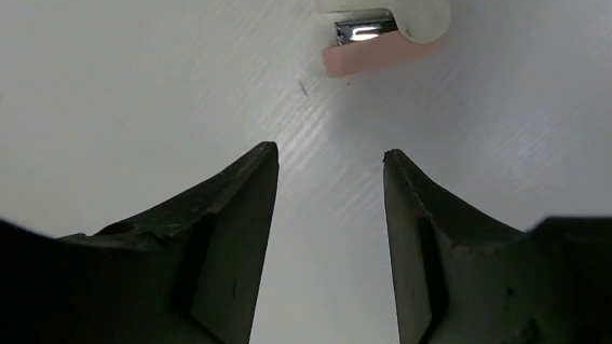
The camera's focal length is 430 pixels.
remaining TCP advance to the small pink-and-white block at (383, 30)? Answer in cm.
8.0 cm
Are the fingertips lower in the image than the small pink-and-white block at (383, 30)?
Yes
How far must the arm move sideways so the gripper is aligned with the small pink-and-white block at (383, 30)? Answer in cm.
Right: 2.4 cm
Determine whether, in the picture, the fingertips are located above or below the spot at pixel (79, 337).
Above
